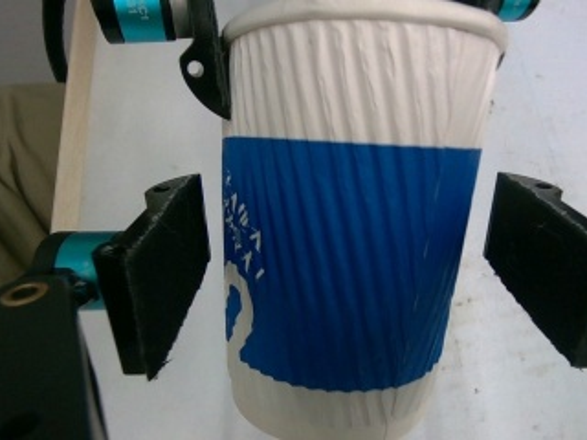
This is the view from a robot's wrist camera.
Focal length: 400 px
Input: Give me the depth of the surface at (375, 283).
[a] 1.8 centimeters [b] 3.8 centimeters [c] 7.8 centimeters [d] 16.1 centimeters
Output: [c]
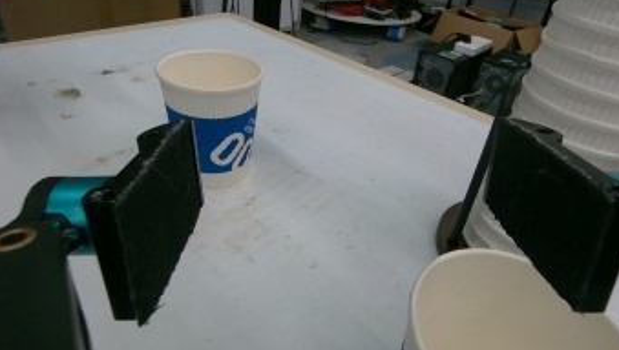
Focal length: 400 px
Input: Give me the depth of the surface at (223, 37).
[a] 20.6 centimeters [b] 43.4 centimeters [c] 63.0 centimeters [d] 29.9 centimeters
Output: [c]
